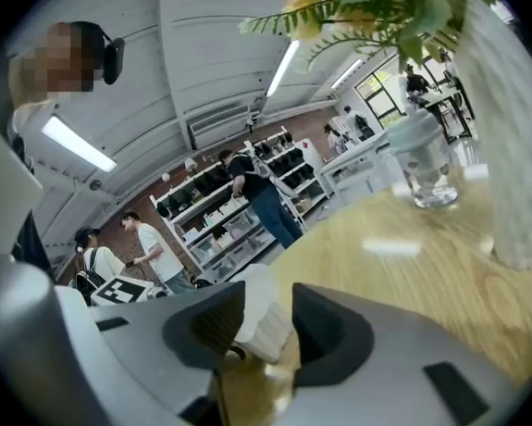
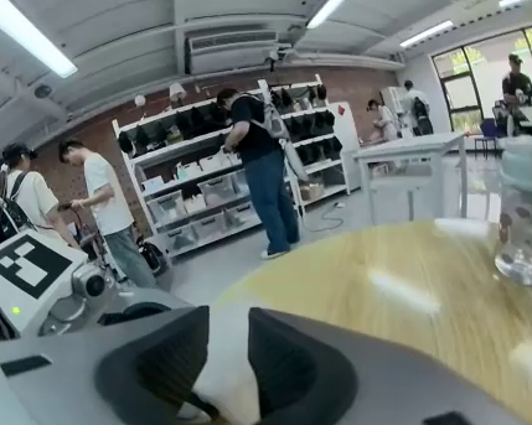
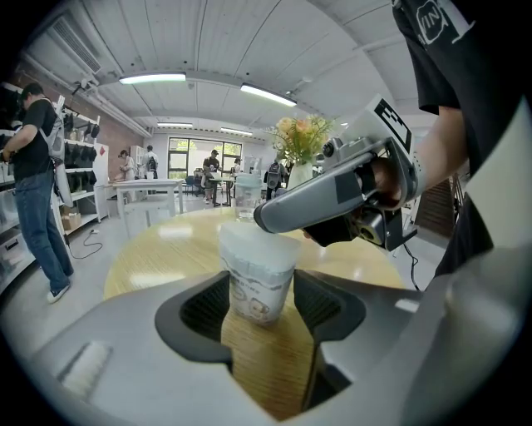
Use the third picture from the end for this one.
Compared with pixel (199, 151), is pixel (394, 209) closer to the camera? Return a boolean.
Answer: True
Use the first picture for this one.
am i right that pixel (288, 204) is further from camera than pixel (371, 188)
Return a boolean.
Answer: True
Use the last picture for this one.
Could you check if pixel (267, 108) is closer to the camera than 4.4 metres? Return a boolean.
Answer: True
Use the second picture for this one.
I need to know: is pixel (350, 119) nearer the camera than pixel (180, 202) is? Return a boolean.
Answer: False
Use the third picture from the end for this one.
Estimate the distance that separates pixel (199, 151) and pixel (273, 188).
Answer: The direct distance between pixel (199, 151) and pixel (273, 188) works out to 2.19 metres.
